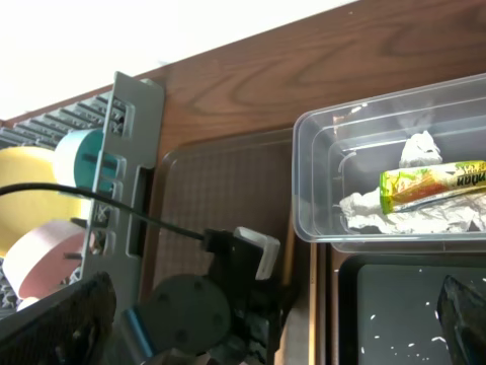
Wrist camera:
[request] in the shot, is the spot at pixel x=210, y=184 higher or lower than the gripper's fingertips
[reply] Higher
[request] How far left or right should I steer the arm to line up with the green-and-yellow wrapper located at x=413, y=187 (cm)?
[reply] 14 to the right
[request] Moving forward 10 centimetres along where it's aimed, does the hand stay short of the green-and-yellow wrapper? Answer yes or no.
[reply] Yes
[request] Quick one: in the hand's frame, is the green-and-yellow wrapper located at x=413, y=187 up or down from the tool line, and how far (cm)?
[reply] 7 down
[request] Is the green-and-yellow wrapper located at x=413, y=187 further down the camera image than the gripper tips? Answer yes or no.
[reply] No
